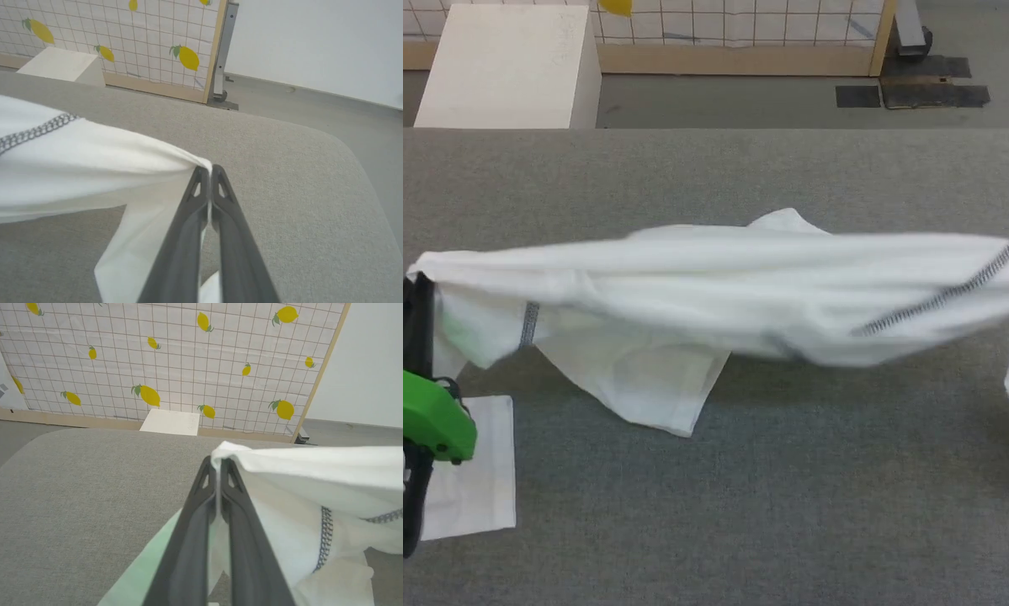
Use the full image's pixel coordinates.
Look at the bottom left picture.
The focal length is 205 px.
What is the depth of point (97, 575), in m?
0.211
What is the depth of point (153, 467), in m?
0.341
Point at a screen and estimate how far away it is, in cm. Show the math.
Pixel: (153, 357)
Endpoints: (9, 370), (320, 370)
Apparent span = 320 - 9 = 311 px
Real span ≈ 125.7 cm
Depth = focal length * real span / apparent span = 205 * 125.7 / 311 = 82.9 cm
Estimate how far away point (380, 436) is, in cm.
123.0
